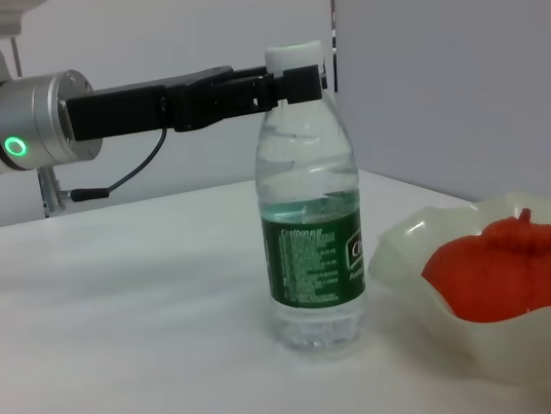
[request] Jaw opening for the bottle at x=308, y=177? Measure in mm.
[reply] 56
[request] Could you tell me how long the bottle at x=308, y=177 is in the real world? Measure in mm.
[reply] 147
